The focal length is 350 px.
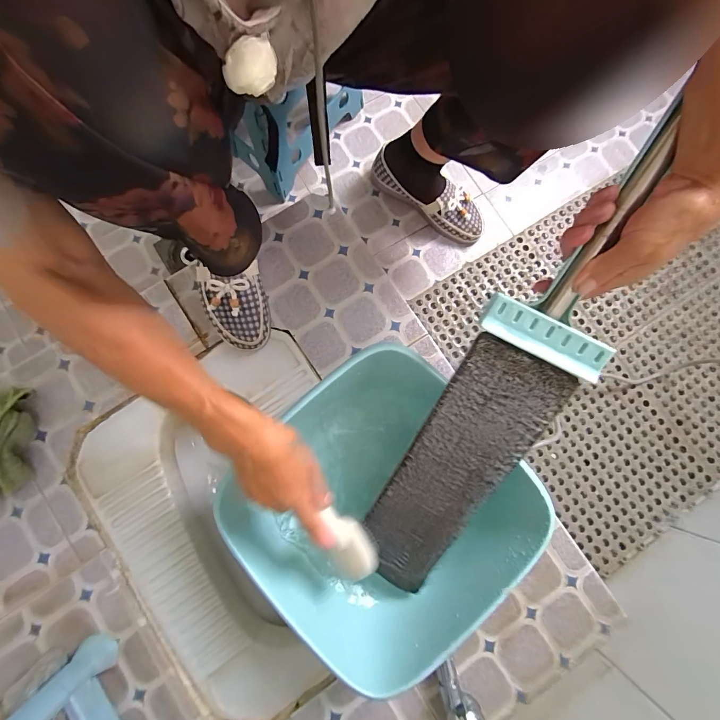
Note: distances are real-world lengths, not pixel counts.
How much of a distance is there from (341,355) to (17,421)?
45.7cm

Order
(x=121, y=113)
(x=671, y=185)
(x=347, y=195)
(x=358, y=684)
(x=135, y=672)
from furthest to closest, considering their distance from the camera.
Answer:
(x=347, y=195)
(x=135, y=672)
(x=358, y=684)
(x=671, y=185)
(x=121, y=113)

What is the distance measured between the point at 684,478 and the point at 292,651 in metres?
0.714

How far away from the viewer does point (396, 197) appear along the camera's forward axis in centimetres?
70.8

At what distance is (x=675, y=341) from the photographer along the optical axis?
66.6 centimetres

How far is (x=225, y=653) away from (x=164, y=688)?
8.7cm

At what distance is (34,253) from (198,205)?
13.9cm

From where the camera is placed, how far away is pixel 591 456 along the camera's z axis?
621 mm

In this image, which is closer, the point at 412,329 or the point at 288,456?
the point at 288,456

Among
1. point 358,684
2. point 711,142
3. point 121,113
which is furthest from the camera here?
point 358,684

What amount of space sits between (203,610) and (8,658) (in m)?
0.256

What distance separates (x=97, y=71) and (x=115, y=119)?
0.017 m

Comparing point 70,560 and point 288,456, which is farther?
point 70,560

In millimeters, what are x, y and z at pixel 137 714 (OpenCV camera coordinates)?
(-299, 475, 464)

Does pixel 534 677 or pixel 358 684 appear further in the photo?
pixel 534 677

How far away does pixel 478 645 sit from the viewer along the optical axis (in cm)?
48.9

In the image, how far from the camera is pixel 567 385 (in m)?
0.341

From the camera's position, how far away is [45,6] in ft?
0.372

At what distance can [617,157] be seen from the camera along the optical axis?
0.746 meters

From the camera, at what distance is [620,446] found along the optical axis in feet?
2.048

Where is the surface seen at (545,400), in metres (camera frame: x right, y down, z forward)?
(0.187, 0.041, 0.349)

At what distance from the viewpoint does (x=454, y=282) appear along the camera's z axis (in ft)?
2.203

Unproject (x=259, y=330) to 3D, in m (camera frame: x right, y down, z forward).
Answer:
(-0.149, -0.044, 0.512)
